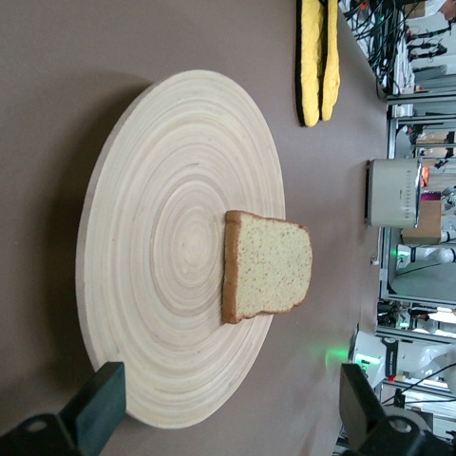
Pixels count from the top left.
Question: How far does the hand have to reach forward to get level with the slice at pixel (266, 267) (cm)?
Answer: 25 centimetres

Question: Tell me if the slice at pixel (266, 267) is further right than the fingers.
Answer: Yes

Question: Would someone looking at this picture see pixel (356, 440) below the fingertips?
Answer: Yes

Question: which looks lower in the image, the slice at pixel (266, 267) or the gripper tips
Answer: The gripper tips

